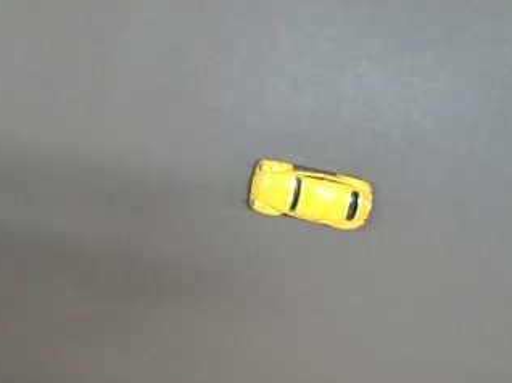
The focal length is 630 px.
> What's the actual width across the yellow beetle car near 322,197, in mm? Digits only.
43
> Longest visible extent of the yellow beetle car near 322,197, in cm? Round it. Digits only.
10
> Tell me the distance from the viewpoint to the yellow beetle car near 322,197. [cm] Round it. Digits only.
52
